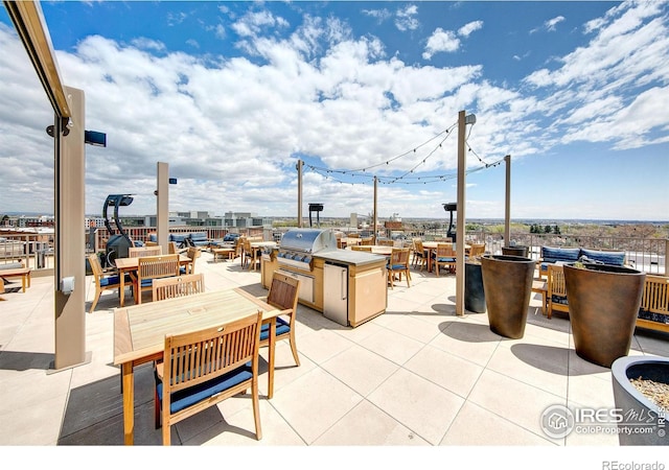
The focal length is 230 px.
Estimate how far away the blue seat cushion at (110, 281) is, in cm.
398.4
